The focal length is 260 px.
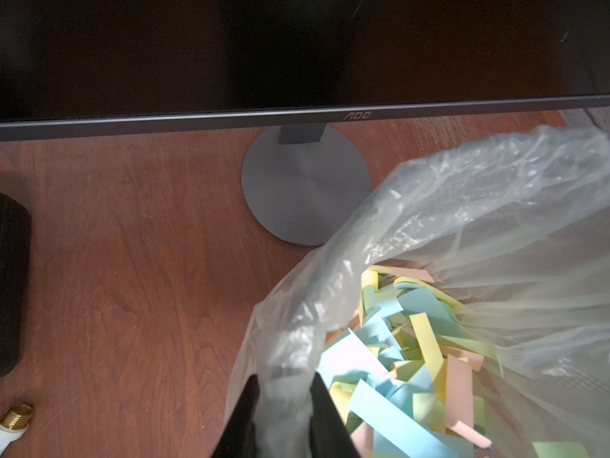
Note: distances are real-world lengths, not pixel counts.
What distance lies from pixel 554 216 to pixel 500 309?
81 millimetres

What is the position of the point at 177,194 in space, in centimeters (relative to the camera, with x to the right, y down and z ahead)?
(-17.3, -4.3, 33.7)

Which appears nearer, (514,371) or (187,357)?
(514,371)

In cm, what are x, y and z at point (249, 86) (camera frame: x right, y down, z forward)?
(-3.8, -8.9, 17.1)

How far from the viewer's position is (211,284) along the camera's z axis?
312mm

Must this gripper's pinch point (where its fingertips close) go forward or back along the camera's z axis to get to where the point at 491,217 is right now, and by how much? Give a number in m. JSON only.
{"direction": "forward", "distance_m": 0.051}

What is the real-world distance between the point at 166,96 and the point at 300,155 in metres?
0.227

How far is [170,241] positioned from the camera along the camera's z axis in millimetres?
317

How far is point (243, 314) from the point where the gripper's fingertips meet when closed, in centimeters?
23.1

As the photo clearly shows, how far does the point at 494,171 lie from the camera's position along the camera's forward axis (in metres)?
0.126

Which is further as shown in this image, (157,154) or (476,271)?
(157,154)

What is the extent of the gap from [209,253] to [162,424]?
7.03 inches

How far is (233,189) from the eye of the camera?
0.355m

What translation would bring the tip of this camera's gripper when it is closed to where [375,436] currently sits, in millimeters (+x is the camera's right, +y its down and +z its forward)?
(55, 83, 86)

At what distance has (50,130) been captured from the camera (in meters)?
0.157

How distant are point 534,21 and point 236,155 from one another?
316 millimetres

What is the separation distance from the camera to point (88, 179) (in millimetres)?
318

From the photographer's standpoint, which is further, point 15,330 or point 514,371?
point 15,330

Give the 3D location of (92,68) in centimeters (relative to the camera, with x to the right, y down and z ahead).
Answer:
(-11.9, -8.4, 13.7)

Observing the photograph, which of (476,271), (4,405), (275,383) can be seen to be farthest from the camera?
(4,405)

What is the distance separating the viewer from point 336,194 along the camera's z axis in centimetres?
36.8

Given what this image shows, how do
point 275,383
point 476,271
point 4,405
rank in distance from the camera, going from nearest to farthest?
point 275,383
point 476,271
point 4,405

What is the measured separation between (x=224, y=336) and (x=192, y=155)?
0.235 meters

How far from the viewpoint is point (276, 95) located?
182 millimetres

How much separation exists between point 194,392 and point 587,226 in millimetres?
348

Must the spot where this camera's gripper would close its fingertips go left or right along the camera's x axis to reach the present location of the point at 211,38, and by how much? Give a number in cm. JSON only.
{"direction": "left", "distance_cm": 4.6}

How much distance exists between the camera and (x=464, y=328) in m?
0.211
